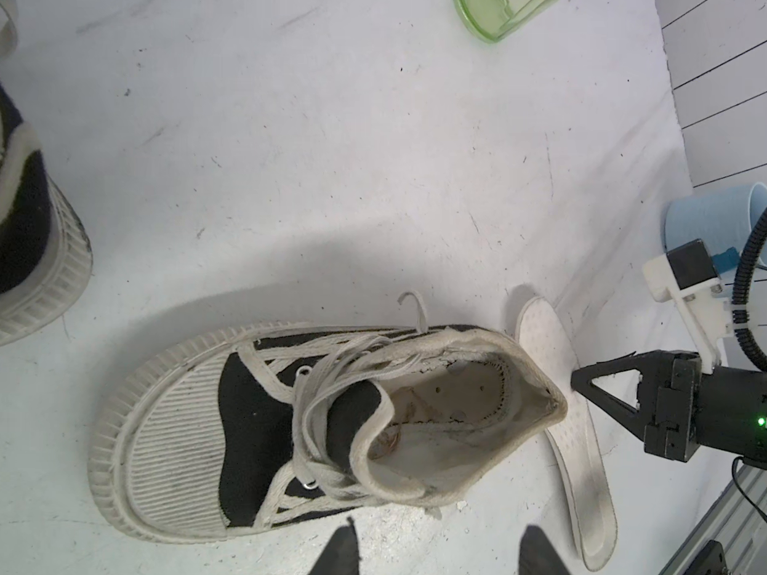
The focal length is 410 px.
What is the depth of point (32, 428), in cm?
18.1
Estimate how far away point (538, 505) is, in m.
0.346
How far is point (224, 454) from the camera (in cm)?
18.9
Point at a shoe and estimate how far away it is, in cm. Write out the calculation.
Position in the image: (272, 425)
Opposite edges: (89, 455), (554, 385)
Size in the image = sqrt((554 - 89)^2 + (455 - 385)^2) = 470 px
True size: about 23.0 cm
Depth = focal length * true size / size in the image = 410 * 23.0 / 470 = 20.1 cm
